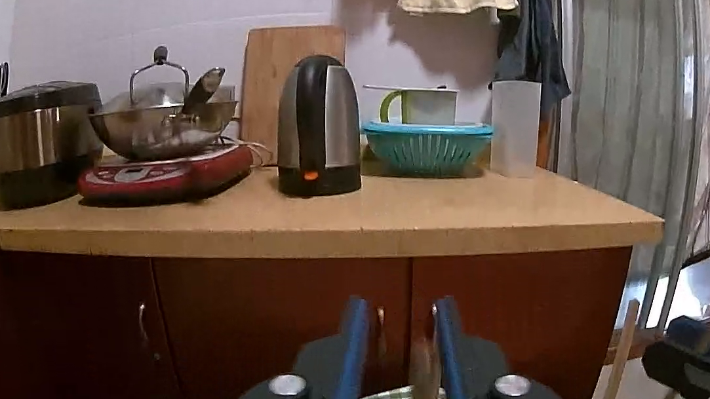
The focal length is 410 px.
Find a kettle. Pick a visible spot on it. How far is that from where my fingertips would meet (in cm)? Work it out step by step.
Where the fingertips would meet: pixel (400, 314), depth ≈ 13.1 cm
Kettle: pixel (320, 145), depth ≈ 62.8 cm
Ahead = object depth - fingertip depth = 62.8 - 13.1 = 49.7 cm
Right of the fingertips ≈ -12.9 cm
Down from the fingertips ≈ -13.6 cm
Straight-line distance = √(ahead² + right² + down²) = √(49.7² + (-12.9)² + (-13.6)²) = 53.1 cm
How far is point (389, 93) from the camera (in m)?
0.836
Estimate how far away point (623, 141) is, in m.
1.425
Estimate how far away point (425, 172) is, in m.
0.832
